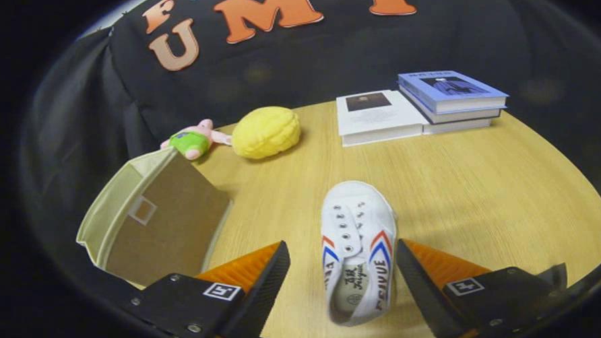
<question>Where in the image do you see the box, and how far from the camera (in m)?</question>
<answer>(155, 221), 0.20 m</answer>
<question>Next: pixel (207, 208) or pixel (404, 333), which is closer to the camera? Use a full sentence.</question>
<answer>Of pixel (207, 208) and pixel (404, 333), the camera is closer to pixel (404, 333).</answer>
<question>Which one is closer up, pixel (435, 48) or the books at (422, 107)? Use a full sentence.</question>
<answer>From the camera's viewpoint, the closer of pixel (435, 48) and the books at (422, 107) is the books at (422, 107).</answer>
